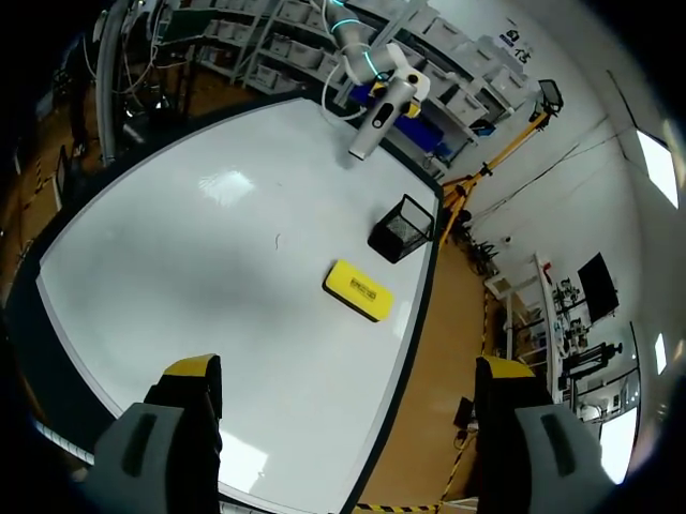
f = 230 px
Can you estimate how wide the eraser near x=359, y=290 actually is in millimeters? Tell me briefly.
54mm, roughly.
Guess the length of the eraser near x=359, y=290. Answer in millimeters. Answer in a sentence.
It measures roughly 114mm.
